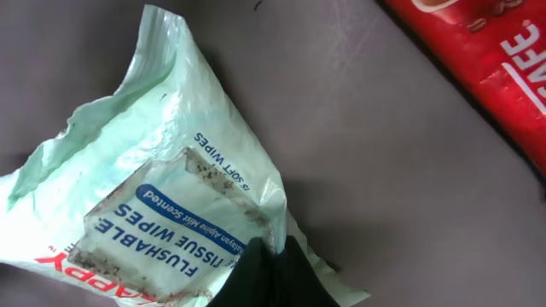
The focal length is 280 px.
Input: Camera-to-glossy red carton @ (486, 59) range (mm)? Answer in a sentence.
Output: That's 77 mm.
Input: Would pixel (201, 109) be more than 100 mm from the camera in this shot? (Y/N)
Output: N
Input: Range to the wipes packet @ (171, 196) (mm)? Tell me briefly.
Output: Around 81 mm.
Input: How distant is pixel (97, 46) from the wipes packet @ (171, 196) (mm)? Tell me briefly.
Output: 55 mm or so.
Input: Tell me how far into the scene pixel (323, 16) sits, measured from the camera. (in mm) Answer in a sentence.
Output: It's roughly 82 mm from the lens.
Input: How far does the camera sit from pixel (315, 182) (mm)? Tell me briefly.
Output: About 102 mm from the camera.
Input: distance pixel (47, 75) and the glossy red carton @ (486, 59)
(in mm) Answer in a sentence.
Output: I'd say 137 mm.
